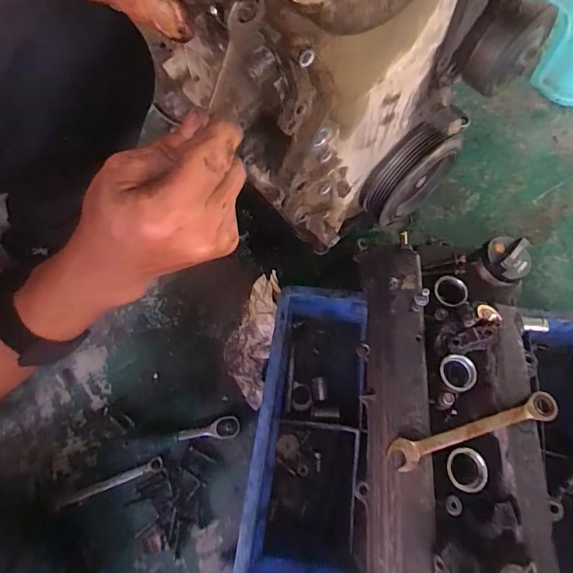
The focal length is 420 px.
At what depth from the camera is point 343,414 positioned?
1.778 ft

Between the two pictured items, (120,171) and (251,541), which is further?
(251,541)

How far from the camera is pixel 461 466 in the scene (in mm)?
418

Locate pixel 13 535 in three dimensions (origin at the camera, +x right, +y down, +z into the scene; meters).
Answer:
(-0.321, 0.287, 0.556)

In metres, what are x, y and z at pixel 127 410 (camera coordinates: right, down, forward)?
(-0.213, 0.160, 0.606)

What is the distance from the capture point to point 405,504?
395 millimetres

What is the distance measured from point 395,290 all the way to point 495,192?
0.380 metres

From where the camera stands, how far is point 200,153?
0.204 meters

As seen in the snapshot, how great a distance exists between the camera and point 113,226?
221 mm

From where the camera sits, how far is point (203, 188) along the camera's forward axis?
0.209 m

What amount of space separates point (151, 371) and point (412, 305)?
14.86 inches

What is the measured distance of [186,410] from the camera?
59.3 cm

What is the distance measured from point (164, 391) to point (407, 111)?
0.472 m

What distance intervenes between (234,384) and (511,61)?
0.498m

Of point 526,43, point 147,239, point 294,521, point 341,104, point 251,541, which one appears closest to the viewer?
point 147,239

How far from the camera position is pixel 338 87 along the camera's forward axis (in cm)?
28.4

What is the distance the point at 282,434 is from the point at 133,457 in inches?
7.54

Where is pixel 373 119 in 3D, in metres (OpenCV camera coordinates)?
(0.076, -0.149, 0.354)

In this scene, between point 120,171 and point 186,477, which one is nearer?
point 120,171

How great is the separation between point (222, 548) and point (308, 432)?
0.159 meters

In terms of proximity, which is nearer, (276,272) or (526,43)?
(526,43)

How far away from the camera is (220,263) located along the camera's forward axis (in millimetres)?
672

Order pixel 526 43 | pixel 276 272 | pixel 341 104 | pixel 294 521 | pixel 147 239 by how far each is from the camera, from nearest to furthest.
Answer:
pixel 147 239, pixel 341 104, pixel 526 43, pixel 294 521, pixel 276 272
